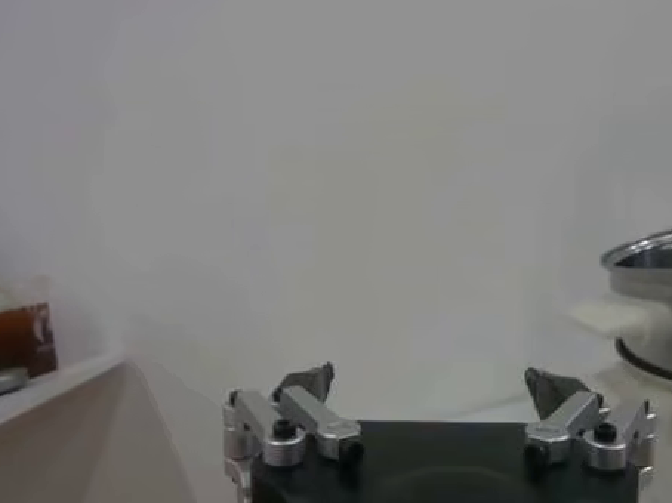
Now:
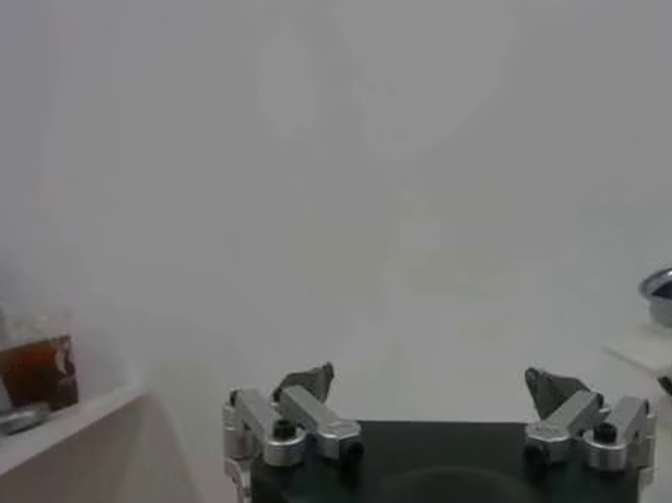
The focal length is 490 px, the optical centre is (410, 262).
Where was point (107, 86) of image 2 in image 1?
[82, 52]
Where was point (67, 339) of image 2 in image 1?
[45, 307]
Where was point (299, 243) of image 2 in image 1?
[278, 215]
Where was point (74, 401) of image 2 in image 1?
[53, 368]
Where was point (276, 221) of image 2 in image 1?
[254, 192]
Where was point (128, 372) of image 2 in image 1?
[107, 340]
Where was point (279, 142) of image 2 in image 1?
[258, 114]
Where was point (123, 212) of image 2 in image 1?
[101, 181]
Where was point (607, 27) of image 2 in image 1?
[586, 6]
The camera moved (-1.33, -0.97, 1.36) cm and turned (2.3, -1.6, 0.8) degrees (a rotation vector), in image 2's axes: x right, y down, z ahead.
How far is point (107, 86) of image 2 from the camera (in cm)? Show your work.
Match in image 1: (82, 52)
Lens distortion: small
Corrected for the turn = (82, 52) rotated by (-2.3, 1.6, -0.8) degrees = (104, 83)
Shift in x = 104 - 107 = -3 px, too small to triangulate
Estimated depth ≈ 67.3 cm
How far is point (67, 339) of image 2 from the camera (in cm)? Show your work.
Match in image 1: (45, 307)
Lens distortion: small
Corrected for the turn = (45, 307) rotated by (-2.3, 1.6, -0.8) degrees = (65, 331)
Shift in y = 331 - 339 = -8 px, too small to triangulate
Estimated depth ≈ 65.2 cm
